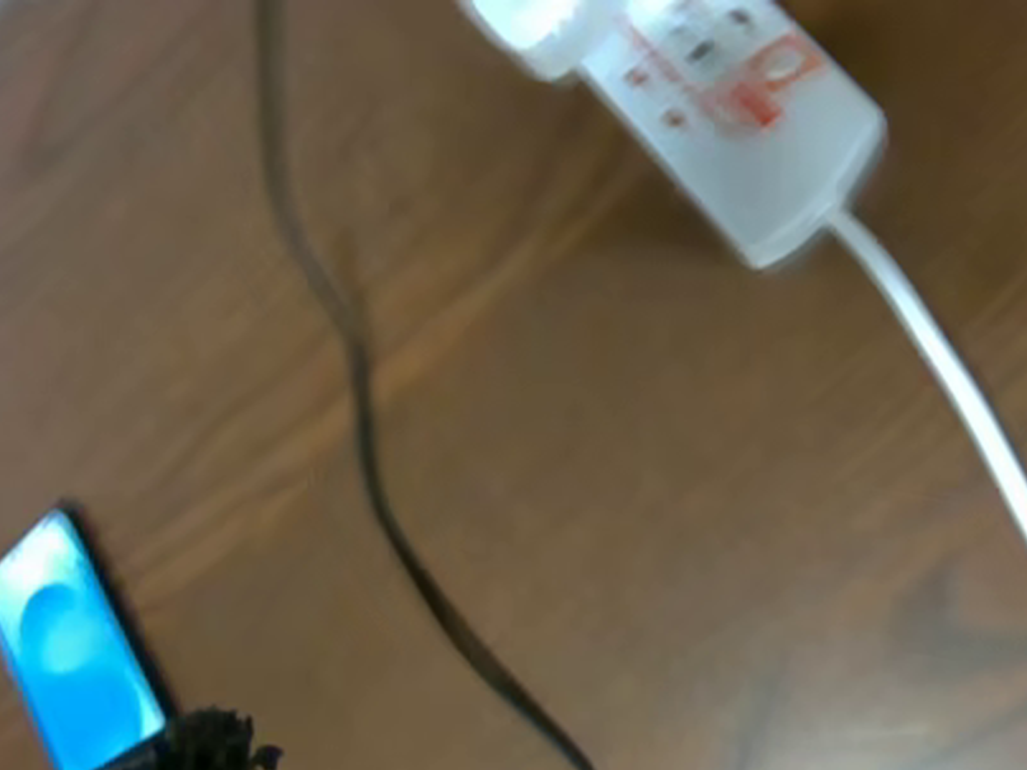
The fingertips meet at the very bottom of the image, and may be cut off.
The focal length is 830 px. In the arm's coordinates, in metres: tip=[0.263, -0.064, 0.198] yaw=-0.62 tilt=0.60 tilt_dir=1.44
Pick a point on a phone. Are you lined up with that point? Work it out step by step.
Phone: at (100, 707)
Spot straight below the gripper: (809, 602)
Gap right in the picture ~ -0.328 m
Gap up in the picture ~ -0.060 m
Picture right, in the arm's axes = (cos(yaw), sin(yaw)) = (cos(-0.62), sin(-0.62)) = (0.814, -0.581)
Picture up, in the arm's axes = (-sin(yaw), cos(yaw)) = (0.581, 0.814)
Move = gap right * picture right + gap up * picture up = -0.328 * (0.814, -0.581) + (-0.060) * (0.581, 0.814) = (-0.302, 0.142) m
New position = tip + move = (0.263, -0.064) + (-0.302, 0.142) = (-0.039, 0.078) m
Distance to move = sqrt((-0.302)**2 + 0.142**2) = 0.334 m
Lined up (within 0.02 m)? 0.334 >= 0.02, so no
